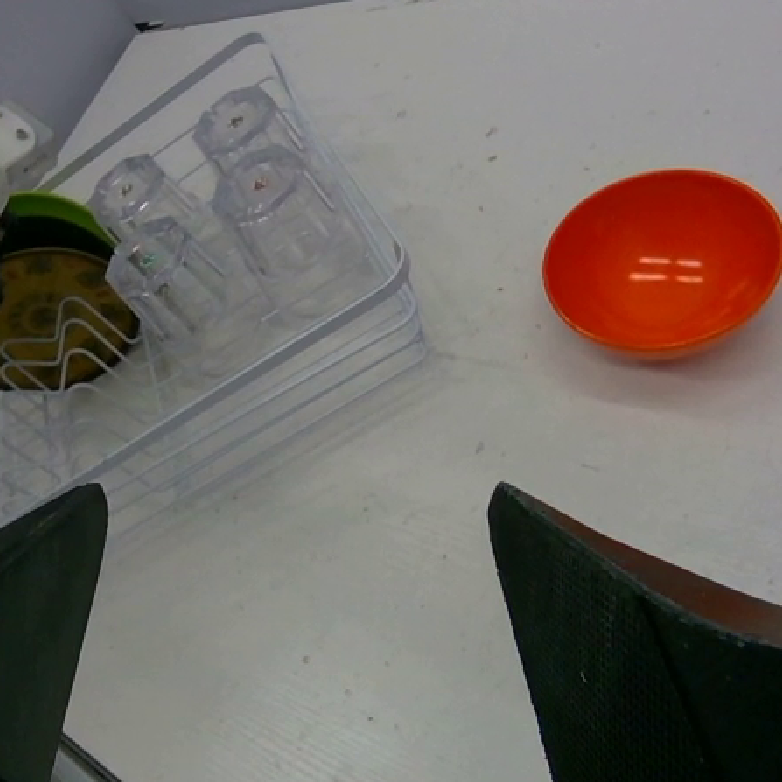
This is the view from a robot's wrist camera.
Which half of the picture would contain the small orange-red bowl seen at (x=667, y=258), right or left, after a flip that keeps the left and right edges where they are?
right
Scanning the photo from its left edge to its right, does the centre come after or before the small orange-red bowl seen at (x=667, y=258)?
before
